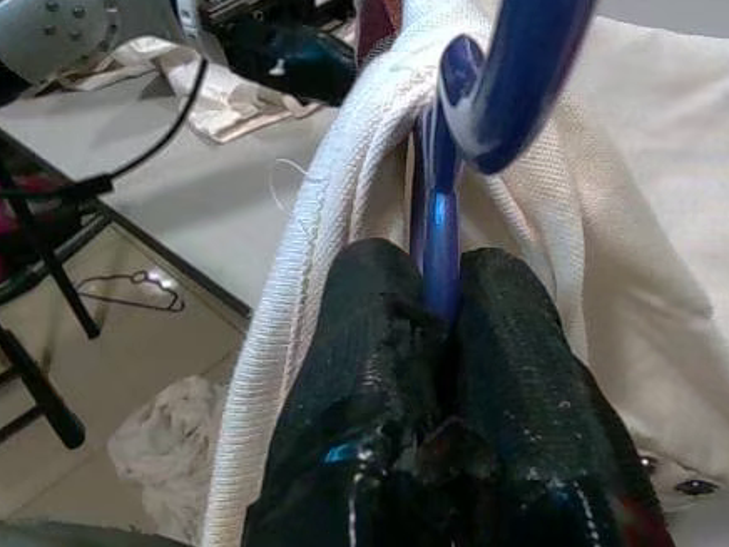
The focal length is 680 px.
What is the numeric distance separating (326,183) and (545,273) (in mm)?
38

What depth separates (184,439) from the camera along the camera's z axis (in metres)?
1.167

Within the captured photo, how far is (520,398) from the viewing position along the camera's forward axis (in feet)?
0.207

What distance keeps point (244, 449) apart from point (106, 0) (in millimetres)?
286

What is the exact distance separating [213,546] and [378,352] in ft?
0.198

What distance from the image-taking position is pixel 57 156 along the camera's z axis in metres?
0.620

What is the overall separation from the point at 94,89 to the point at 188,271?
0.357 m

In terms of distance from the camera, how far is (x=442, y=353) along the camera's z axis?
0.074m

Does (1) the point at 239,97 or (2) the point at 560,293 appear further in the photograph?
(1) the point at 239,97

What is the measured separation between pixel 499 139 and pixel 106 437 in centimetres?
129.9

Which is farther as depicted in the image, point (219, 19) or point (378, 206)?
point (219, 19)

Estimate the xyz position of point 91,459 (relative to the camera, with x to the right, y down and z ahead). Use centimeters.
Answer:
(-47.3, 32.1, 120.3)

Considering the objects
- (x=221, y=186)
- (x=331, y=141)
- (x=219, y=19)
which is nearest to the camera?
(x=331, y=141)

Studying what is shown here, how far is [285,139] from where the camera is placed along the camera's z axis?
1.889ft

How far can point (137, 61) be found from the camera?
638 mm

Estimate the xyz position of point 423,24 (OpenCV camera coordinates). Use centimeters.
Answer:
(1.1, -4.5, 11.9)

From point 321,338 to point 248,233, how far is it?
0.418 m

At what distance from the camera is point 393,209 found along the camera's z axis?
0.345 feet

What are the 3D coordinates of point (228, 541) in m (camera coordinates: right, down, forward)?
(-0.021, 0.042, 0.108)

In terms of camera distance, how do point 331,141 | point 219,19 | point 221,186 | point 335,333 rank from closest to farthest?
1. point 335,333
2. point 331,141
3. point 219,19
4. point 221,186

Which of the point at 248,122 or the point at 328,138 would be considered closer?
the point at 328,138

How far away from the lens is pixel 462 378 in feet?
0.233

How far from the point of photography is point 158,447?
1.168m
